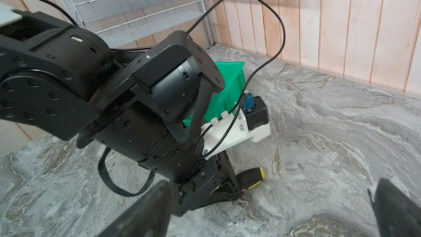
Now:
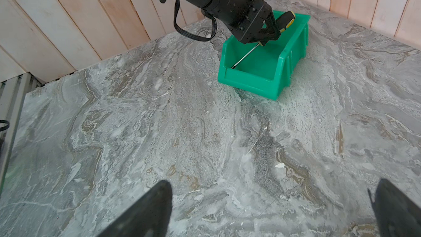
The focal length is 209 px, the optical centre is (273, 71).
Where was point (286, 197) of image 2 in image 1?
[233, 223]
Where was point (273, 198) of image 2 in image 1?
[221, 227]
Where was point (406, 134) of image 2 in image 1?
[328, 143]
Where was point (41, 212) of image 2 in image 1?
out of view
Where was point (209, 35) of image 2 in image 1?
hidden
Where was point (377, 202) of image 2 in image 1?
on the gripper
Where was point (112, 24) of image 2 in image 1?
hidden
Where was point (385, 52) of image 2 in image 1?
[311, 82]
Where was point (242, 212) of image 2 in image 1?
out of view
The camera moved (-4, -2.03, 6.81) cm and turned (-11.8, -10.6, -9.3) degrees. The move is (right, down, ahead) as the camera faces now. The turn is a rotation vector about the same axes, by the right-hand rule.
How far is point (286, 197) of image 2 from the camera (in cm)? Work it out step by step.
Same point in image 1: (233, 223)
Lens distortion: small, but non-square pixels can throw off triangulation
Depth ≈ 25.7 cm
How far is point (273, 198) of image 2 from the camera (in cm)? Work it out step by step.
Same point in image 1: (221, 227)
Lens distortion: small, but non-square pixels can throw off triangulation
Depth ≈ 25.9 cm
